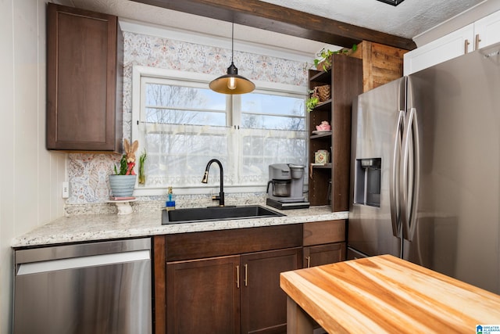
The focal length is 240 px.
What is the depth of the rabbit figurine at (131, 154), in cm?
197.5
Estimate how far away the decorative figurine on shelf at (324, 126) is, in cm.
225.8
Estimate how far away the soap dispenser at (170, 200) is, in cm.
206.4
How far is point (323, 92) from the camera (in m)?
2.240
